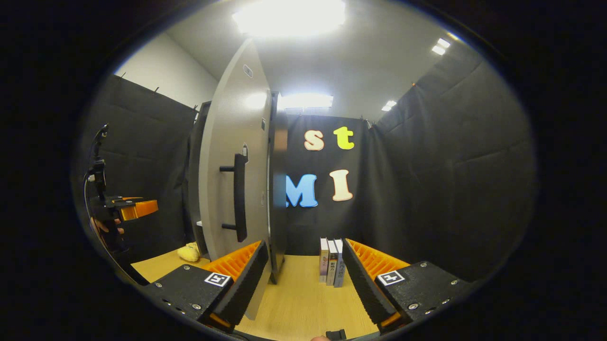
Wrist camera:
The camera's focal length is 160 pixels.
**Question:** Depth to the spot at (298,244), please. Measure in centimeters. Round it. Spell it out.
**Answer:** One hundred nine centimetres.

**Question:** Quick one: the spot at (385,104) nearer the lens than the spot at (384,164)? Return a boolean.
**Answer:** False

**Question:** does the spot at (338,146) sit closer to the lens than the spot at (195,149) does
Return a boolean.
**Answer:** False

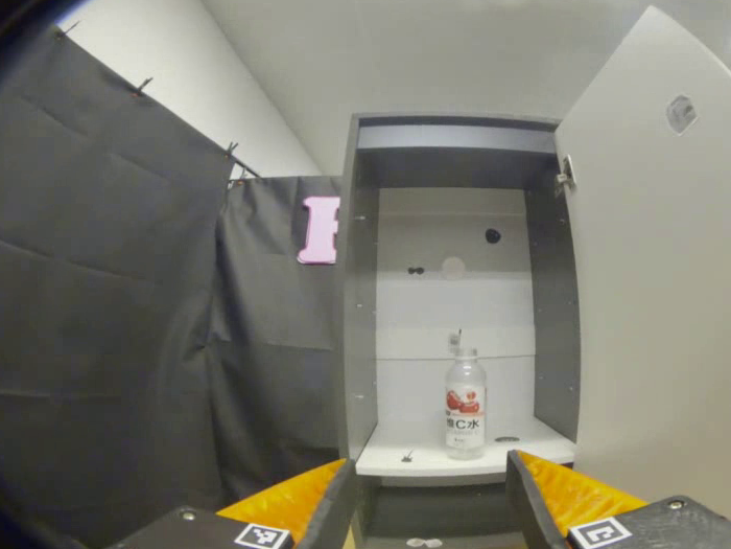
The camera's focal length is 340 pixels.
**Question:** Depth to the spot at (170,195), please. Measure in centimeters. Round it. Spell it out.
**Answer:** One hundred fourteen centimetres.

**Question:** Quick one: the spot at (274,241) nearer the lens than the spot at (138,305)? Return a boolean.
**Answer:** False

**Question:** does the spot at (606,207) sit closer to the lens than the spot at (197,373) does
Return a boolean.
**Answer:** True

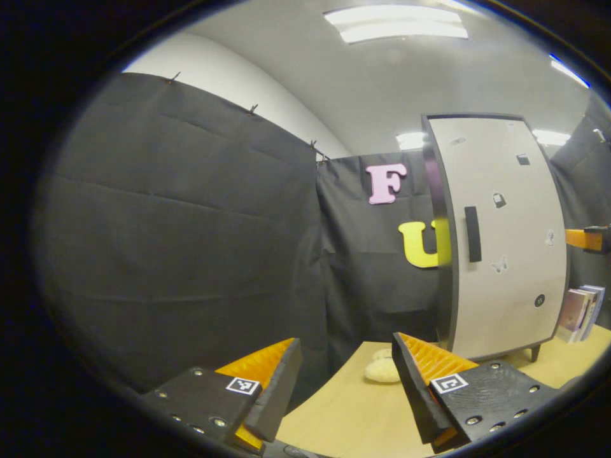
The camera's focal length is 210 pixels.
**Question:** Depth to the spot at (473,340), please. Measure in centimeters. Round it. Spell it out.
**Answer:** Thirty-four centimetres.

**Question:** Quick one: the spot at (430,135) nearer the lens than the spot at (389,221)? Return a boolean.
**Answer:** True

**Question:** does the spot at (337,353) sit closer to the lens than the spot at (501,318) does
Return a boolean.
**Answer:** False

